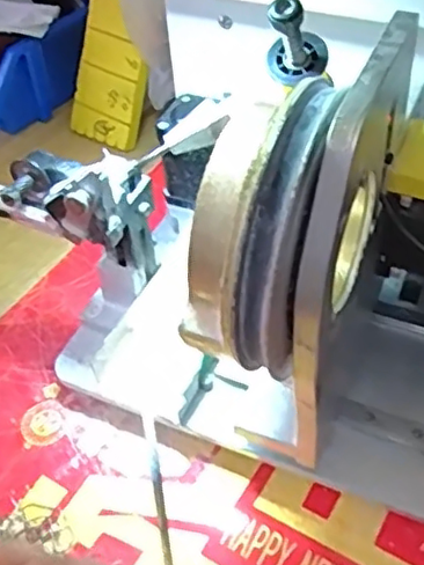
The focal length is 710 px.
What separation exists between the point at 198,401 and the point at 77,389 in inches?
2.68

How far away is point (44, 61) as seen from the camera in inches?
22.97

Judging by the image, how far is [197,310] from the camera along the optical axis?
0.272 metres

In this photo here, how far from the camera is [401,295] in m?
0.425

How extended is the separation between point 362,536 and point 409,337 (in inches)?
4.46

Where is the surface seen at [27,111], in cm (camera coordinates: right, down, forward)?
(-16.0, -14.9, 60.9)

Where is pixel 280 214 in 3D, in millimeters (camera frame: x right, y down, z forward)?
(23, -23, 235)

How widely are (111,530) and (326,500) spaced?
0.108 m

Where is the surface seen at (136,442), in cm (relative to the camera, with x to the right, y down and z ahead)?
(-4.0, 8.5, 39.6)

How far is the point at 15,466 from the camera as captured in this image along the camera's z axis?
1.299 feet

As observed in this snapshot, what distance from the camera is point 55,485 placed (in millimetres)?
387

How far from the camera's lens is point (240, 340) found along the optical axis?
0.874 ft

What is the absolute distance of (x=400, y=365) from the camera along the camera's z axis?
399 millimetres

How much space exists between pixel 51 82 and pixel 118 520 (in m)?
0.382

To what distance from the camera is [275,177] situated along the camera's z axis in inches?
9.33

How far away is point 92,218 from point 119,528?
0.156 metres

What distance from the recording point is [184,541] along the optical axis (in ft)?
1.185
